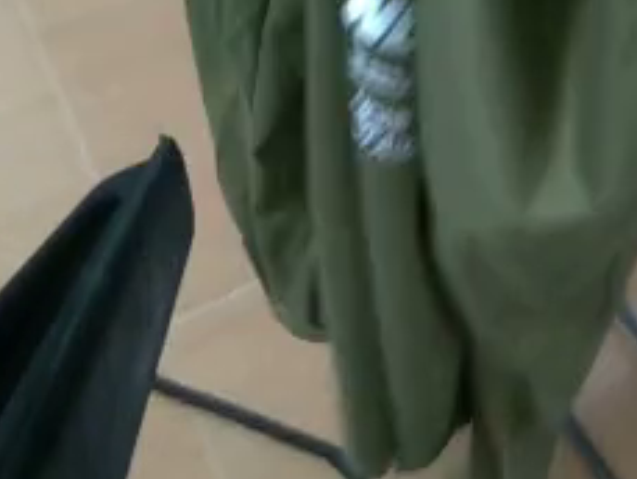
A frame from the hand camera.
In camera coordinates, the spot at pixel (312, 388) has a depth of 4.2 feet.
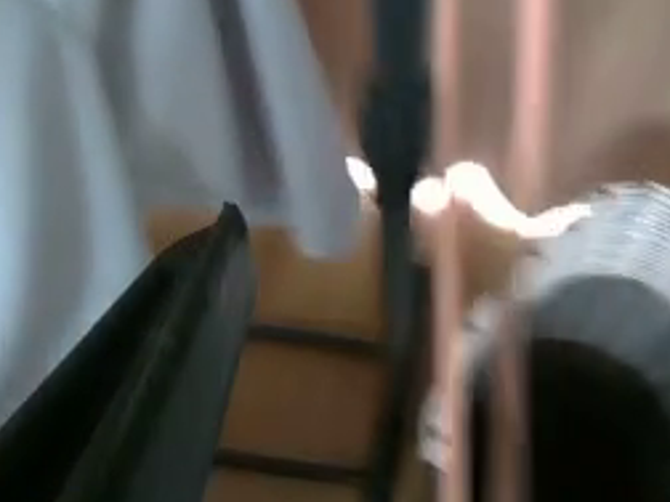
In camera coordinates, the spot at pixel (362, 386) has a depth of 3.4 feet.
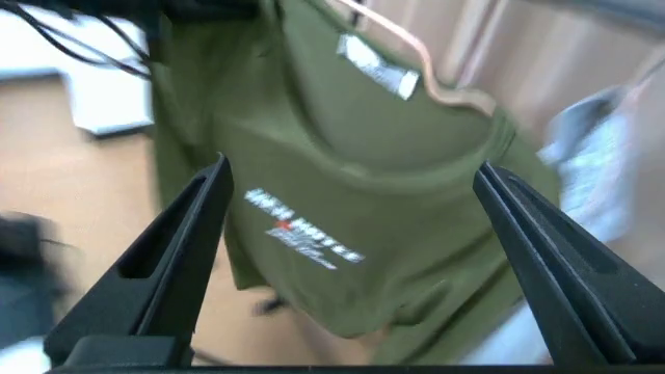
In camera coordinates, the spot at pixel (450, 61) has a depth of 2.0 feet.
